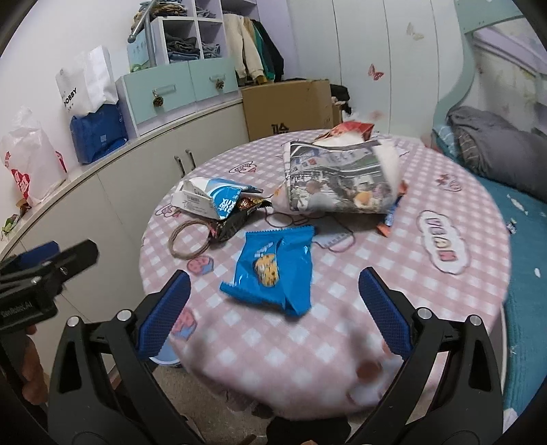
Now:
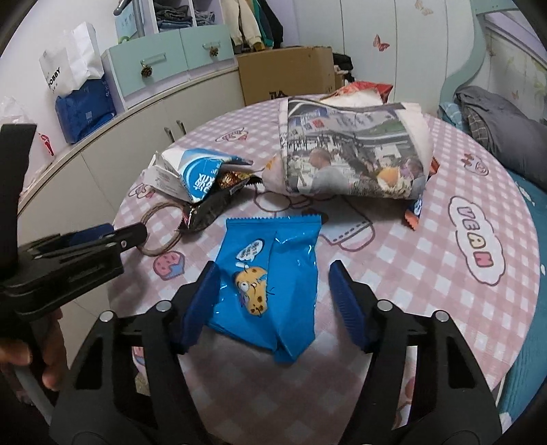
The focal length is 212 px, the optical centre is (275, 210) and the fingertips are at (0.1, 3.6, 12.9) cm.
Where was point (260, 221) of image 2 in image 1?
[271, 233]
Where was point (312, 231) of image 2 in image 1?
[307, 236]
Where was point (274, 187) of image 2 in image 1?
[281, 208]
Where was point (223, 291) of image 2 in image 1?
[245, 277]
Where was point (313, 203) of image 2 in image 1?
[309, 220]
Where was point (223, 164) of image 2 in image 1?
[241, 191]
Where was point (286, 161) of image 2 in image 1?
[289, 190]
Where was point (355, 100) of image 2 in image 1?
[341, 140]
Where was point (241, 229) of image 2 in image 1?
[256, 239]
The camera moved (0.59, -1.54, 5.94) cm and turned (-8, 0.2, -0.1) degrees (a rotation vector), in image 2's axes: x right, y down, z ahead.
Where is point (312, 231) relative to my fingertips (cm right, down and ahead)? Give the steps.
Match in image 1: (307, 236)
Lens distortion: small
Without the rotation = (307, 236) rotated by (8, -0.2, 0.1) degrees = (306, 206)
Disparity in y = 206 - 231 = -25 px
Pixels from centre = 206 - 210 = -4 px
Depth = (focal length · move down - pixels from centre · move ahead) / disparity = (212 · (-1.54) - (-4) · 5.94) / (-25) = (-326.48 - (-23.76)) / (-25) = -302.72 / (-25) = 12.1 cm
Right of the camera = (x - centre x) · depth / focal length = (312 - 275) · 12.1 / 212 = 2.1 cm
Down from the camera = (y - centre y) · depth / focal length = (231 - 210) · 12.1 / 212 = 1.2 cm
Offset = (right, down, depth) - fingertips = (2.1, 1.2, 12.1) - (0.1, 3.6, 12.9) = (2.0, -2.4, -0.8) cm
Would the fingertips close on that exact spot? no
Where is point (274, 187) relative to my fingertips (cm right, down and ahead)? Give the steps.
Match in image 1: (281, 208)
Lens distortion: small
Without the rotation = (281, 208) rotated by (8, -0.2, 0.1) degrees = (280, 178)
Disparity in y = 178 - 187 = -9 px, too small to triangulate
Estimated depth ≈ 16.0 cm
Right of the camera = (x - centre x) · depth / focal length = (274 - 275) · 16.0 / 212 = -0.1 cm
Down from the camera = (y - centre y) · depth / focal length = (187 - 210) · 16.0 / 212 = -1.7 cm
Offset = (right, down, depth) - fingertips = (-0.1, -1.7, 16.0) - (0.1, 3.6, 12.9) = (-0.2, -5.3, 3.1) cm
Would the fingertips close on that exact spot? no
